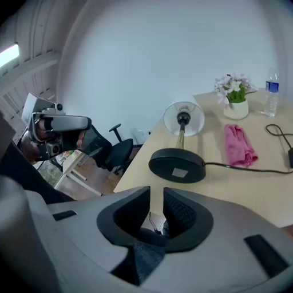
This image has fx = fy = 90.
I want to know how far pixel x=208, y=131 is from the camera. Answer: 307 mm
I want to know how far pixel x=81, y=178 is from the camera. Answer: 2210 mm
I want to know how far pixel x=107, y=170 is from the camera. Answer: 1850 mm
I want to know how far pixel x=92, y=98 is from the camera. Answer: 1465 mm
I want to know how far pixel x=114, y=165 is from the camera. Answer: 1112 mm
